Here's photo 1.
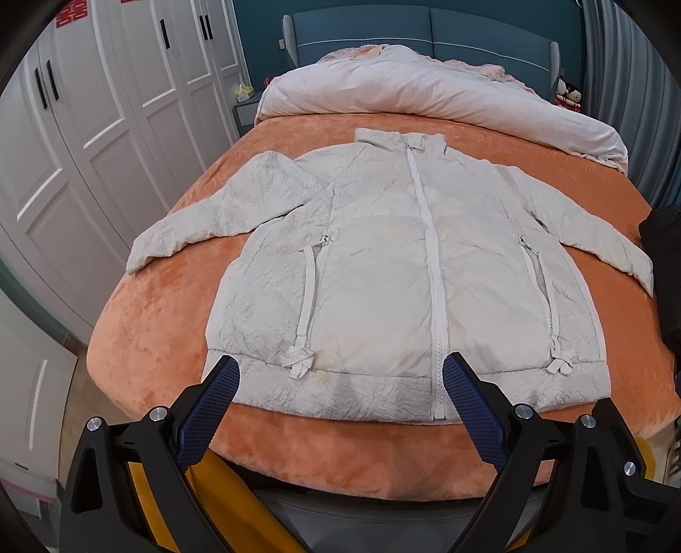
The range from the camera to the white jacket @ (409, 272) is 310 millimeters.
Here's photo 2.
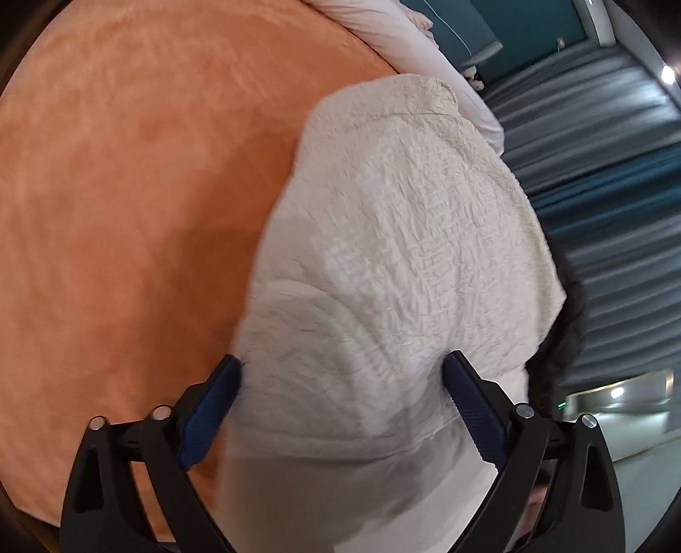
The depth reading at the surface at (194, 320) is 146 millimeters.
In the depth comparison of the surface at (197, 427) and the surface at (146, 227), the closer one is the surface at (197, 427).
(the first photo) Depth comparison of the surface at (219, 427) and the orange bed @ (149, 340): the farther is the orange bed @ (149, 340).
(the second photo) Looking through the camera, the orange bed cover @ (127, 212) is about 126 millimeters away.
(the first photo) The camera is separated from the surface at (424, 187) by 451 millimeters.
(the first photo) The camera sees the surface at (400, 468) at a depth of 215 millimeters.
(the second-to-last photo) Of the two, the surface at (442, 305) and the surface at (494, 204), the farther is the surface at (494, 204).
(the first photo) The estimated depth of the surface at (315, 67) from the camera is 797 millimeters.
